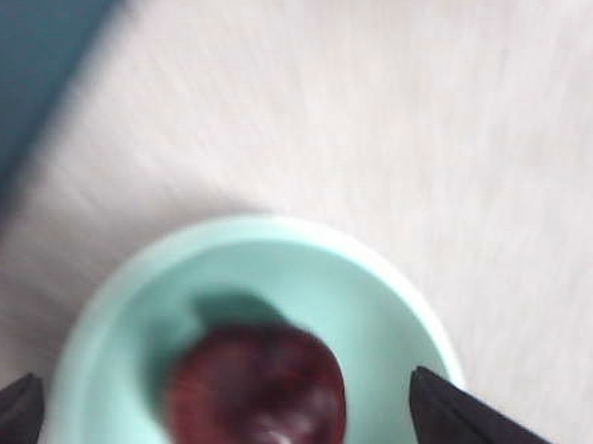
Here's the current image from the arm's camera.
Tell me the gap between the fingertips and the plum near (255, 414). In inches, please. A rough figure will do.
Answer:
roughly 2 in
